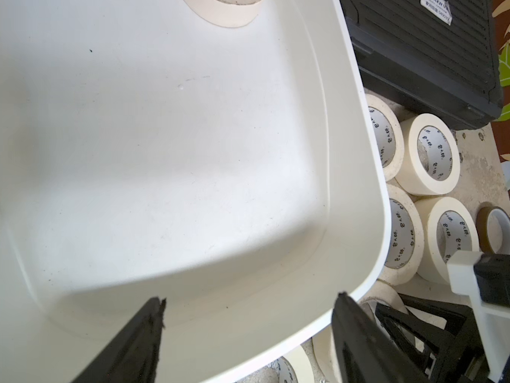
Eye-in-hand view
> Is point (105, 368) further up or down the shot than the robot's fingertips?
Down
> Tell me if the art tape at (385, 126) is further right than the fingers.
Yes
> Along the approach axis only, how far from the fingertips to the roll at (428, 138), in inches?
13.1 in
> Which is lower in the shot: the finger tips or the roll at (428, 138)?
The finger tips
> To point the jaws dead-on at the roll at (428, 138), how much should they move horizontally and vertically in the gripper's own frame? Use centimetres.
Right 29.0 cm / down 6.0 cm
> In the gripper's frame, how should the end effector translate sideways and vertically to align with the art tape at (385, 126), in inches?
Right 7.4 in / down 1.0 in
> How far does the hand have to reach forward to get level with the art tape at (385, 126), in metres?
0.286 m
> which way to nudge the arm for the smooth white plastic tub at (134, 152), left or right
Left
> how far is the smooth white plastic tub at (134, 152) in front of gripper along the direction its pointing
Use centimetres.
16.8 cm
